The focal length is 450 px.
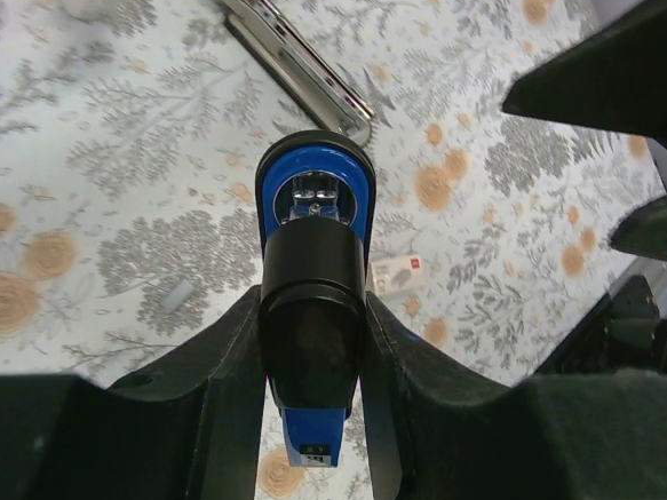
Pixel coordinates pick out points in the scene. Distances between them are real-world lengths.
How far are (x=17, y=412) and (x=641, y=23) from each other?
0.208m

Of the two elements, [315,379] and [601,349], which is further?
[601,349]

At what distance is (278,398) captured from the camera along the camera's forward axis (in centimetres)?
8.3

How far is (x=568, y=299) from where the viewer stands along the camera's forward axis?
0.532 meters

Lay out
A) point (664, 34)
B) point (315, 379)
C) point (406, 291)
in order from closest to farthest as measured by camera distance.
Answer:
1. point (315, 379)
2. point (664, 34)
3. point (406, 291)

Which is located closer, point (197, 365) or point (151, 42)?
point (197, 365)

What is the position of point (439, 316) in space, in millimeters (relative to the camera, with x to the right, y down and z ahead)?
(103, 65, 442)

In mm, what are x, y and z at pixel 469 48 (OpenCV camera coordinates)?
(146, -217, 482)

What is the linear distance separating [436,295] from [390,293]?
0.054 m

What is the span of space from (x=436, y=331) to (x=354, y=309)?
34.7cm

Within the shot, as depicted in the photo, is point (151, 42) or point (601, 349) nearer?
point (151, 42)

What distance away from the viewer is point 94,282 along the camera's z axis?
304 mm

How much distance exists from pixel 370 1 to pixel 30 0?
284 mm

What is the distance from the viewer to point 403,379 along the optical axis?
0.077 meters

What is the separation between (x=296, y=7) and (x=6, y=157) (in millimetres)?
260

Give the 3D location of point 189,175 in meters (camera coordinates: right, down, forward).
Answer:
(-0.110, -0.057, 0.338)

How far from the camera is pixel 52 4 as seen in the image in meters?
0.300

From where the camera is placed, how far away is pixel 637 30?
0.163 meters

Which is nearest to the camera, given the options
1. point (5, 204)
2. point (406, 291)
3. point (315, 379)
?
point (315, 379)

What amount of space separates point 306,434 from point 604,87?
17.1 cm

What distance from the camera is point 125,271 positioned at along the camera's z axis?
1.029 feet

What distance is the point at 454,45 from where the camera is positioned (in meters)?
0.473

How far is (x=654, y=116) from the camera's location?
190mm
